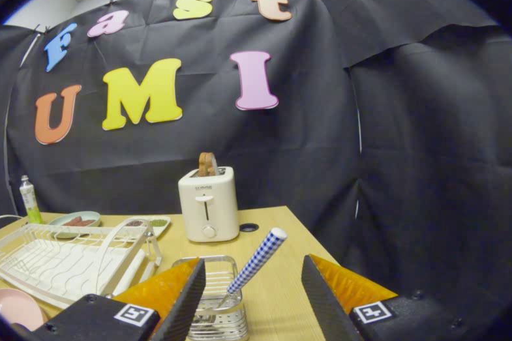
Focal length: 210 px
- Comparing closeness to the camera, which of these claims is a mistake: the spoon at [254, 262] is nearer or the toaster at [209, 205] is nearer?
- the toaster is nearer
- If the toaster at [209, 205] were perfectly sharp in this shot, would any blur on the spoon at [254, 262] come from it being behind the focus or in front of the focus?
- in front of the focus
